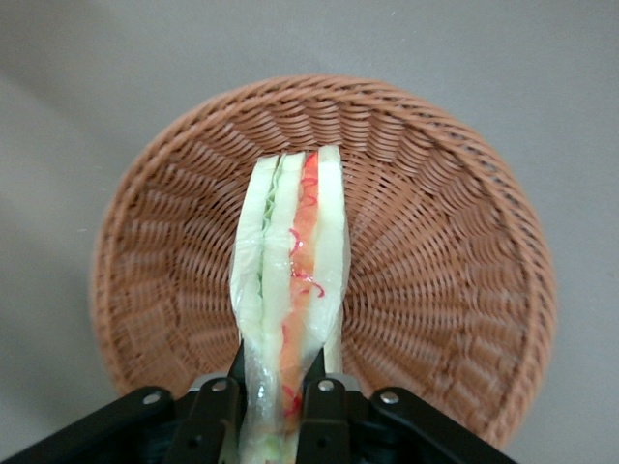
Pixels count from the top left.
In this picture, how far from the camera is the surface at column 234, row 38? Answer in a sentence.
The surface at column 234, row 38 sits 27.0 centimeters from the camera.
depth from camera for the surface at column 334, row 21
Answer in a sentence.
The depth of the surface at column 334, row 21 is 26.3 centimeters.
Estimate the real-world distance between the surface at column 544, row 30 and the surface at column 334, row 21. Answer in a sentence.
The segment joining the surface at column 544, row 30 and the surface at column 334, row 21 has a length of 14.3 centimeters.
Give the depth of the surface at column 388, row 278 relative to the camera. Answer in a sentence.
In this image, the depth of the surface at column 388, row 278 is roughly 26.9 centimeters.
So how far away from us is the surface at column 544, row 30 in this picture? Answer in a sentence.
The distance from the camera to the surface at column 544, row 30 comes out to 25.3 centimeters.
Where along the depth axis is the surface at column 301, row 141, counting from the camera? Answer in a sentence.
The surface at column 301, row 141 has a depth from the camera of 25.7 centimeters.
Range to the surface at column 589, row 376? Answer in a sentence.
The estimated depth of the surface at column 589, row 376 from the camera is 28.4 centimeters.
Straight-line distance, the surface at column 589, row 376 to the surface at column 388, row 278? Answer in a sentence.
Going straight from the surface at column 589, row 376 to the surface at column 388, row 278 covers 17.5 centimeters.
